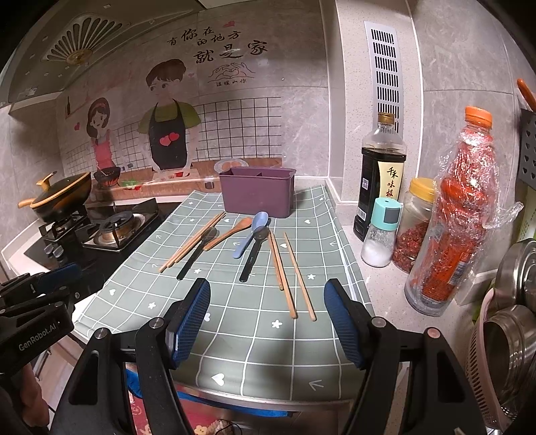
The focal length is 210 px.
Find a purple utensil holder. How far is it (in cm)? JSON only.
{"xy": [252, 189], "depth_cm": 50.0}
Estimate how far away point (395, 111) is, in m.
0.33
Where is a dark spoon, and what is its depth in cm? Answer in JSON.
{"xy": [209, 234], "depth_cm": 46.3}
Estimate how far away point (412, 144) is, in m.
0.36
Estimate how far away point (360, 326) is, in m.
0.07
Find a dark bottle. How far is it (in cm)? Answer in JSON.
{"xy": [384, 147], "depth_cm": 30.8}
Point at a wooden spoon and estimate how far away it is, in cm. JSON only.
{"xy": [244, 224], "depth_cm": 48.3}
